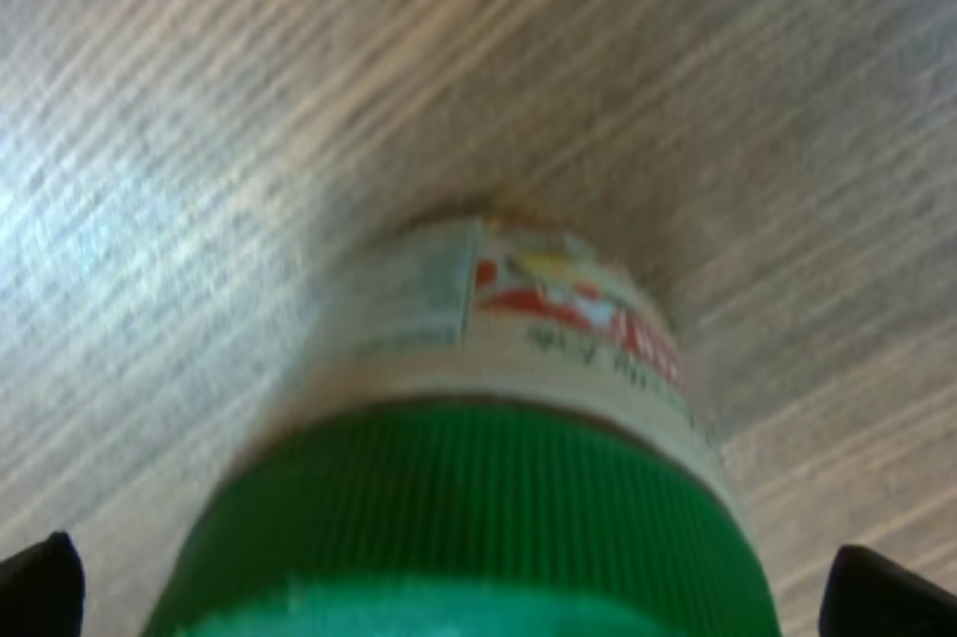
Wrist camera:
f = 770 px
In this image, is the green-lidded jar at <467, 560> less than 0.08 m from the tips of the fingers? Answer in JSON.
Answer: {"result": true}
